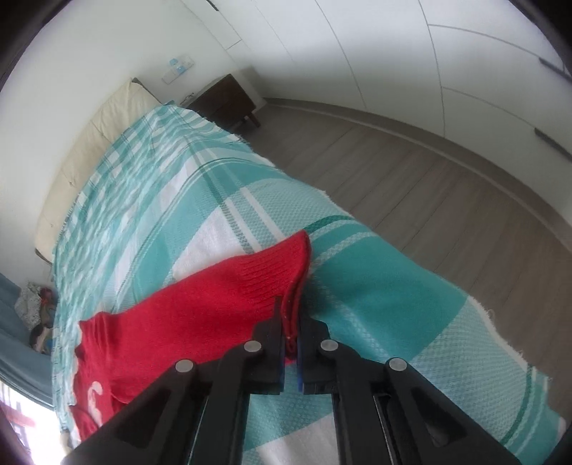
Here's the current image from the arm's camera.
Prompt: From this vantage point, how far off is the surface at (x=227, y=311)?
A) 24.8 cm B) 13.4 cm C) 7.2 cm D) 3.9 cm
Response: B)

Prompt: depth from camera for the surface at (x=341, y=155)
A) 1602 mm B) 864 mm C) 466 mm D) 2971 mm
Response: B)

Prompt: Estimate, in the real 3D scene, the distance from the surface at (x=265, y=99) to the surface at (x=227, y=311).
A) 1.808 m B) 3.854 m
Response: A)

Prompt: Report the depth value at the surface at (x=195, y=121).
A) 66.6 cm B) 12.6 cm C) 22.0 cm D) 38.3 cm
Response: A)

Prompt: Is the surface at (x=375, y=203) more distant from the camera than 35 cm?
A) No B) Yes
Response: B)

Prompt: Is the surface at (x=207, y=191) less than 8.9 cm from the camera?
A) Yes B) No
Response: B)

